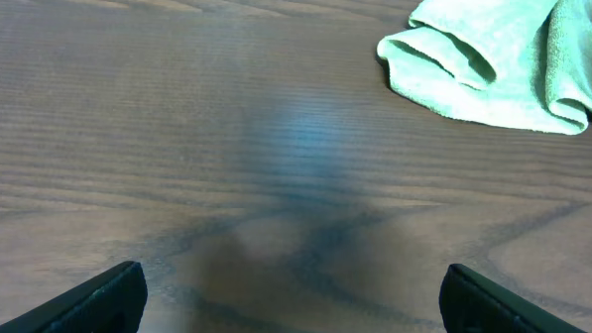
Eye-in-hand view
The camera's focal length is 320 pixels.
<question>How much farther from the camera is point (547, 1) than point (532, 164), in mm? A rough figure will do.</question>
<answer>Approx. 51 mm</answer>
<question>Guess how far point (375, 263) is from the lens. Report lengths in mm. A rough figure will do.</question>
<answer>Approx. 195 mm</answer>
<question>Point (350, 26) closer than 200 mm to the lens? Answer yes or no.</question>
<answer>No</answer>
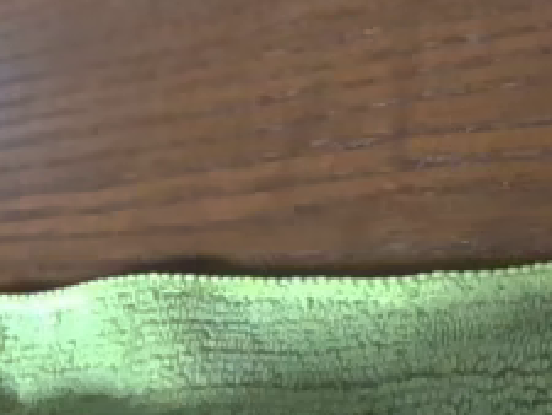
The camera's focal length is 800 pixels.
<question>Guess how far point (123, 99) is from the lens. Report lengths in mm. A rough figure will do.</question>
<answer>Approx. 205 mm</answer>
<question>Point (413, 77) closer than 270 mm to the lens? Answer yes or no.</question>
<answer>Yes</answer>
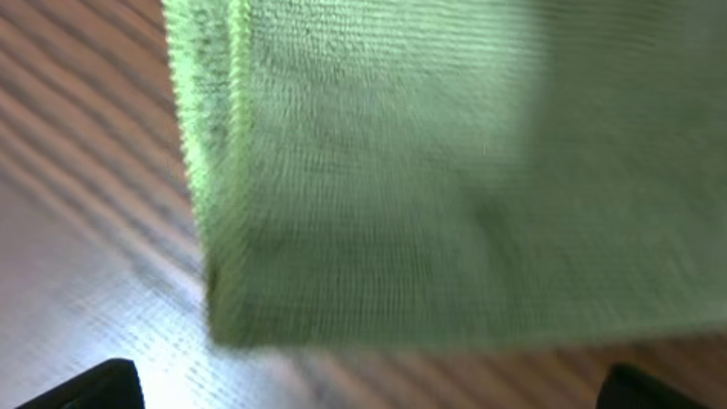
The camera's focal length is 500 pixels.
<question>Guess how far point (404, 285) is from the lens. Report lengths in mm. A rough figure will do.</question>
<answer>Approx. 174 mm</answer>
<question>Point (510, 164) closer than 200 mm to the lens? Answer yes or no.</question>
<answer>Yes</answer>
